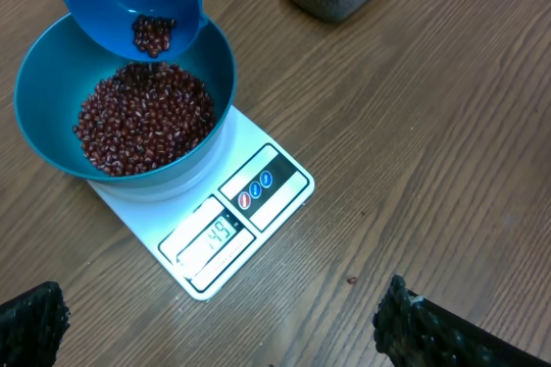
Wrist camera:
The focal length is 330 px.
Q: Does reaching the scale at (204, 218) mean moving the hand left or right?
A: left
Q: Does reaching the bowl at (68, 62) mean moving the hand left or right?
A: left
Q: Does reaching the scoop at (105, 16) mean moving the hand left or right?
A: left
Q: Where along the depth axis is the bowl at (68, 62), counting from the camera (mm)? Roughly is fine. Leave out the unit.
A: 289
